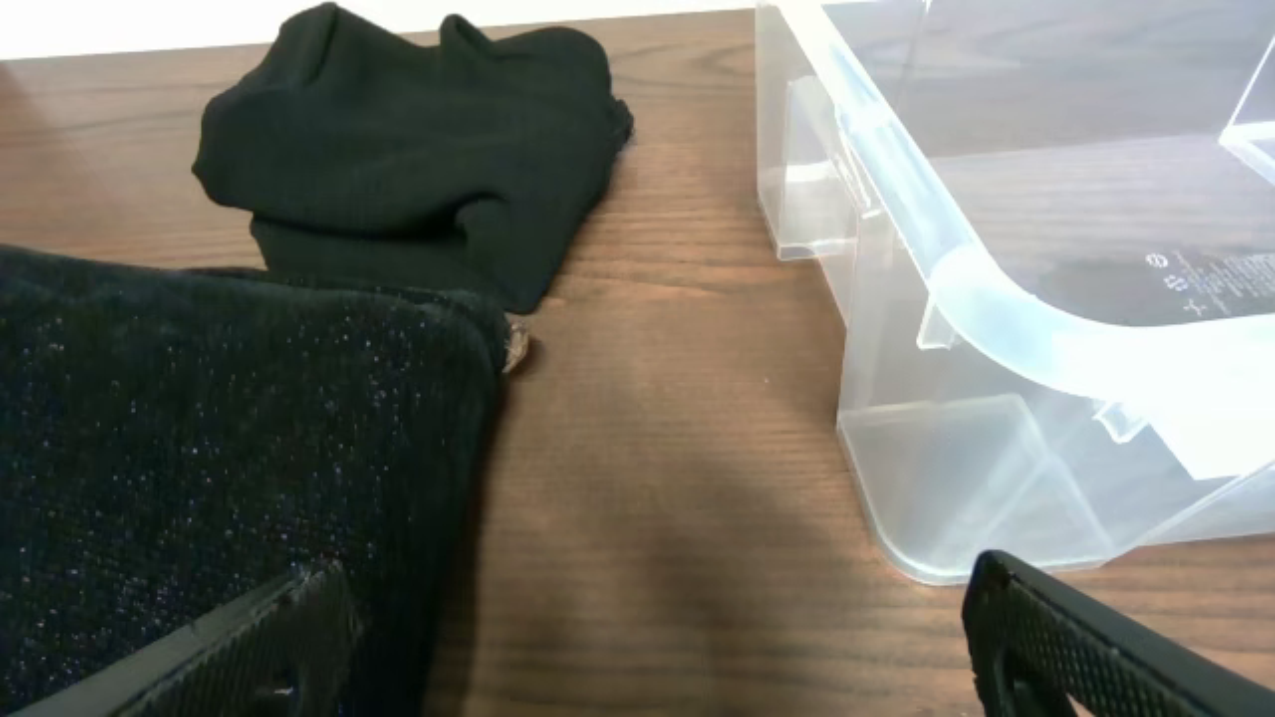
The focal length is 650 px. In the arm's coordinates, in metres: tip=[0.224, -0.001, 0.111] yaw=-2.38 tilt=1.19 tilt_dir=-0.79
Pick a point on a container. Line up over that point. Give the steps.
Container: pixel (1017, 148)
Where the gripper would land: below the image
Error right in the image ≈ 0.213 m
Error up in the image ≈ 0.308 m
Image right, in the arm's axes = (cos(yaw), sin(yaw)) = (cos(-2.38), sin(-2.38)) = (-0.724, -0.690)
Image up, in the arm's axes = (-sin(yaw), cos(yaw)) = (0.690, -0.724)
Move = error right * image right + error up * image up = 0.213 * (-0.724, -0.690) + 0.308 * (0.690, -0.724) = (0.058, -0.370) m
Target = tip + move = (0.224, -0.001) + (0.058, -0.370) = (0.282, -0.371) m
Length of the move = sqrt(0.058^2 + (-0.370)^2) = 0.375 m
Already lined up (within 0.02 m)? 0.375 >= 0.02, so no
